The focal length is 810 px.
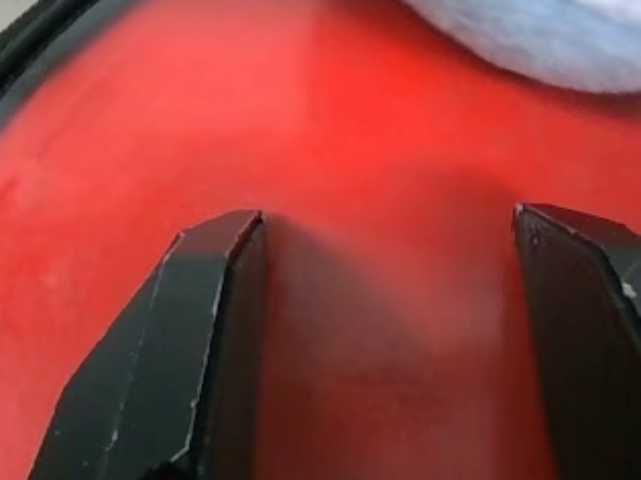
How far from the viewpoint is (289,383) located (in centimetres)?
9.5

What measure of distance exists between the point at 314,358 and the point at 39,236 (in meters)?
0.038

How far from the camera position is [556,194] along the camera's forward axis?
0.347 ft

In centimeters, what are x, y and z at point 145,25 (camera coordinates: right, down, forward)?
(-2.6, -3.2, 11.7)

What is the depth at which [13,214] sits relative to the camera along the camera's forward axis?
0.336 feet

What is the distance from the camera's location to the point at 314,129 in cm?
11.0

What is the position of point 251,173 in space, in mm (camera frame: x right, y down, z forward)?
(-9, -9, 107)

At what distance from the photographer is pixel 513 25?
109 millimetres

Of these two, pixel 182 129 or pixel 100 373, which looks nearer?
pixel 100 373

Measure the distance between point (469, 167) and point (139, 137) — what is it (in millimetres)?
45

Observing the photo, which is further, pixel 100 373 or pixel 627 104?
pixel 627 104

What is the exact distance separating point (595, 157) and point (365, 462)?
0.049m

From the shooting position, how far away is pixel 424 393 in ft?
0.314

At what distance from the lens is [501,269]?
0.103 metres

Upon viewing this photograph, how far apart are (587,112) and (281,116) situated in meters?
0.041

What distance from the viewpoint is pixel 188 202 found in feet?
0.344

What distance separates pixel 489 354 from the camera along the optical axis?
0.322 ft

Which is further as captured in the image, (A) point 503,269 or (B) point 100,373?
(A) point 503,269

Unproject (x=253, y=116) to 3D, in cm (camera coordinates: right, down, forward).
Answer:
(-0.9, -1.7, 11.1)
